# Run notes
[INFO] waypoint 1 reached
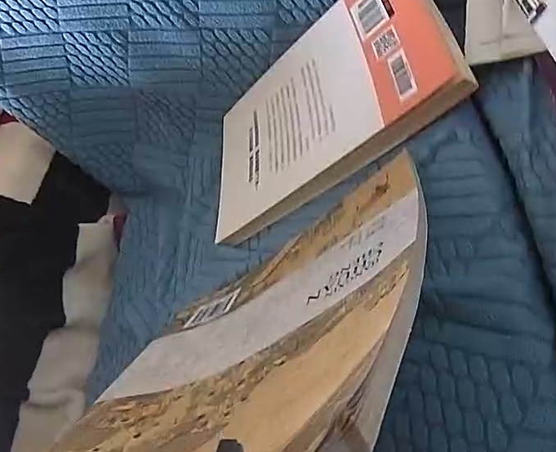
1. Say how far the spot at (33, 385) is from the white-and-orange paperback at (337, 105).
roughly 327 mm
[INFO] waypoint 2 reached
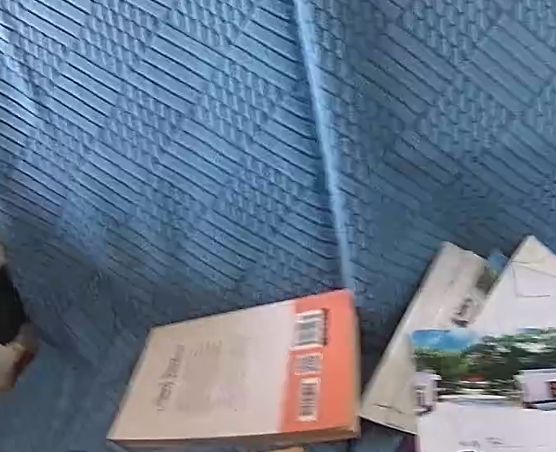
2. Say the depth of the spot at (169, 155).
roughly 537 mm
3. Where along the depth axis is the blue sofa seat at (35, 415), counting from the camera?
roughly 539 mm
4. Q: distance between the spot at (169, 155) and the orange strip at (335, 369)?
roughly 237 mm
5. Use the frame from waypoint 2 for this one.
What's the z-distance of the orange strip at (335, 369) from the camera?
roughly 480 mm
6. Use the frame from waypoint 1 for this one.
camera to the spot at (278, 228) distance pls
roughly 409 mm
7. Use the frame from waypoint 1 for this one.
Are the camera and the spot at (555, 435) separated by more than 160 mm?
yes
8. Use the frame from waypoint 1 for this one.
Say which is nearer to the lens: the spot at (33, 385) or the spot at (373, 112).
the spot at (373, 112)
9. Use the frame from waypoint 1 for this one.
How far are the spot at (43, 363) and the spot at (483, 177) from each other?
roughly 382 mm
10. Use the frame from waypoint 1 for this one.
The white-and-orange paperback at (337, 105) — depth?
roughly 401 mm
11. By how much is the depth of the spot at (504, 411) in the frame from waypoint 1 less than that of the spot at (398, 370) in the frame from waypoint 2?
257 mm
